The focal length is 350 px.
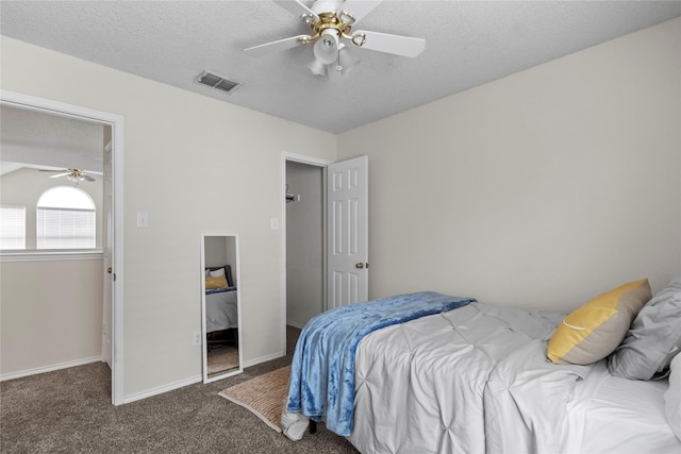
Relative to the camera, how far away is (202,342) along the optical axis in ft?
9.74

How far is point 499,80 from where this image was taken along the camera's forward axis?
2.74m

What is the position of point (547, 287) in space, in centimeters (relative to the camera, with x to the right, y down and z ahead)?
(148, 43, 249)

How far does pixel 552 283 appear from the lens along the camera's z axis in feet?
8.08

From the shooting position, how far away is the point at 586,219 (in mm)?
2311

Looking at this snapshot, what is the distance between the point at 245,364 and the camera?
3.23m

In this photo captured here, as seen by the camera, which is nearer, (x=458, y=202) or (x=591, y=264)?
(x=591, y=264)

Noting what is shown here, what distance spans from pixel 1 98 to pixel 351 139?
288cm

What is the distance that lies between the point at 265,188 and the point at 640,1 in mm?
2959

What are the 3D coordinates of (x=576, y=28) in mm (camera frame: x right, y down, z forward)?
(1407, -1188, 2074)

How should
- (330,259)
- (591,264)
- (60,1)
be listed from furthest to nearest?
(330,259)
(591,264)
(60,1)

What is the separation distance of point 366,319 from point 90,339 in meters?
3.04

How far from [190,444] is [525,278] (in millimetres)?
2492

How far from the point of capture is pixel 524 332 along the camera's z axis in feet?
6.20

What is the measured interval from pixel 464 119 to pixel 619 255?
1.52m

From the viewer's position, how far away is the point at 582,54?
2330mm

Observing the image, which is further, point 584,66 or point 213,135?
point 213,135

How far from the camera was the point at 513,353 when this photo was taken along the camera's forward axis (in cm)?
150

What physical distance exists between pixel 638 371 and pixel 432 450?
848 mm

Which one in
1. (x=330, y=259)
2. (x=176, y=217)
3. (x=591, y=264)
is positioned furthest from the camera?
(x=330, y=259)

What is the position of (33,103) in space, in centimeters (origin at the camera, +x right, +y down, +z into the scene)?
(-199, -80, 225)

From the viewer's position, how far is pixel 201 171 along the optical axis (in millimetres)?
3018

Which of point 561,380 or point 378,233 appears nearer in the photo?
point 561,380
